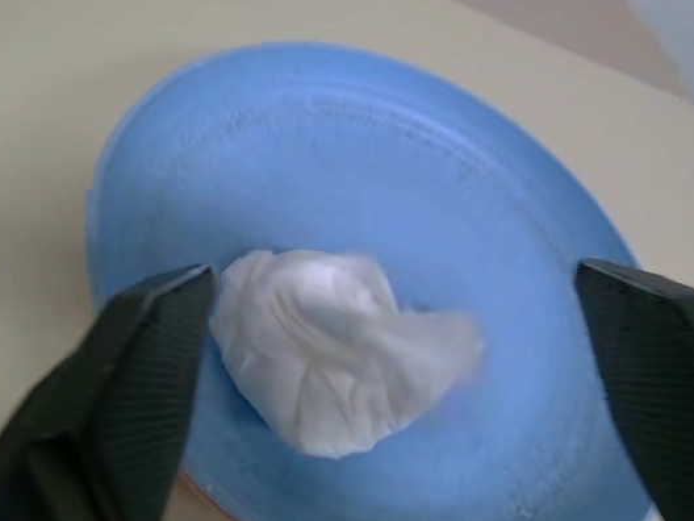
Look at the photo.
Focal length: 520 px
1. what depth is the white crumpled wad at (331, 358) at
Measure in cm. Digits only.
14.0
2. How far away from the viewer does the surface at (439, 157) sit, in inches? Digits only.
9.6
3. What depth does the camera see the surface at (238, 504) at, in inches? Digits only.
3.9
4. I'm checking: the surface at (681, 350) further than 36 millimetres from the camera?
yes
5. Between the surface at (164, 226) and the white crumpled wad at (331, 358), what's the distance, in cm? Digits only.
6.6
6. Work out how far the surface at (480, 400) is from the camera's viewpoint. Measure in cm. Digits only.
17.4
